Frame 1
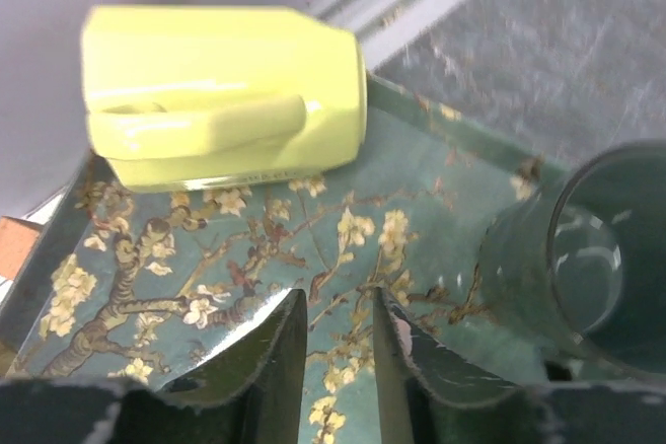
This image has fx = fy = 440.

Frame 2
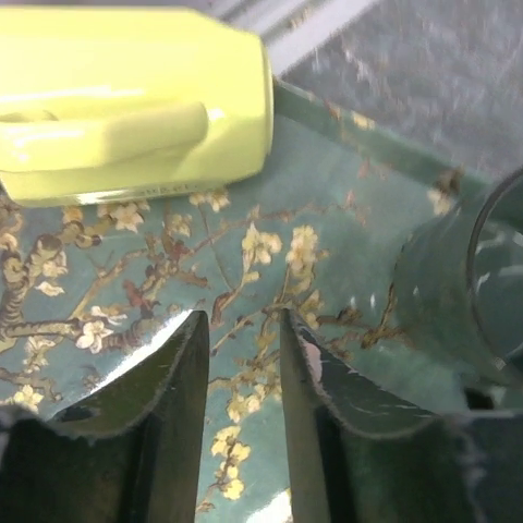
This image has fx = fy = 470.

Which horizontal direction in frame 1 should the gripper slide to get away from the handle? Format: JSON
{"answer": "right"}
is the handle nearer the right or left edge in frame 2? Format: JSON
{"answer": "left"}
